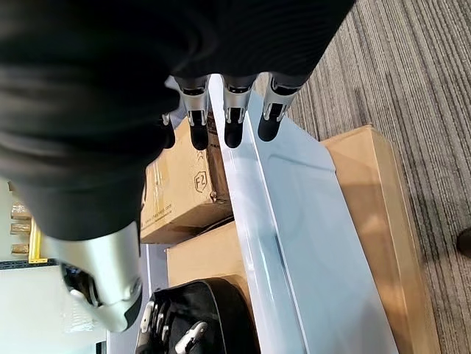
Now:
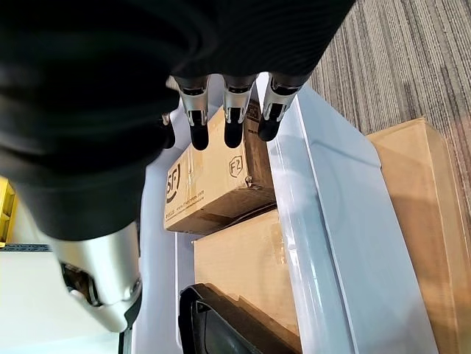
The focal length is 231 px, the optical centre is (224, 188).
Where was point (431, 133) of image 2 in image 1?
[377, 139]
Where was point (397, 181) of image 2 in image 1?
[349, 183]
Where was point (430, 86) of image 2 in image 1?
[377, 92]
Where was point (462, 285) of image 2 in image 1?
[410, 274]
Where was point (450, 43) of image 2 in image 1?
[393, 51]
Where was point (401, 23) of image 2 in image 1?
[350, 31]
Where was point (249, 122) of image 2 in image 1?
[211, 137]
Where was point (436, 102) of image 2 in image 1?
[383, 106]
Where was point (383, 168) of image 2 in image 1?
[337, 171]
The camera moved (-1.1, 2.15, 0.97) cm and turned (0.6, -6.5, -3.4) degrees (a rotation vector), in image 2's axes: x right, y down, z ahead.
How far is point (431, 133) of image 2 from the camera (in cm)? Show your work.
In image 1: (377, 139)
Lens distortion: small
Without the rotation = (377, 139) rotated by (-0.6, 6.5, 3.4) degrees = (420, 148)
Parallax in y = 148 − 133 = 15 px
Pixels from centre = 148 − 188 = -40 px
Depth = (focal length × move down − pixels from centre × move ahead) / parallax = (231 × 2.15 − (-40) × 0.97) / 15 = (496.65 − (-38.8)) / 15 = 535.45 / 15 = 35.7 cm
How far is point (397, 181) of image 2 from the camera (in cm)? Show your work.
In image 1: (349, 183)
Lens distortion: small
Without the rotation = (349, 183) rotated by (-0.6, 6.5, 3.4) degrees = (385, 194)
Parallax in y = 194 − 181 = 13 px
Pixels from centre = 194 − 188 = 6 px
Depth = (focal length × move down − pixels from centre × move ahead) / parallax = (231 × 2.15 − 6 × 0.97) / 13 = (496.65 − 5.82) / 13 = 490.83 / 13 = 37.8 cm
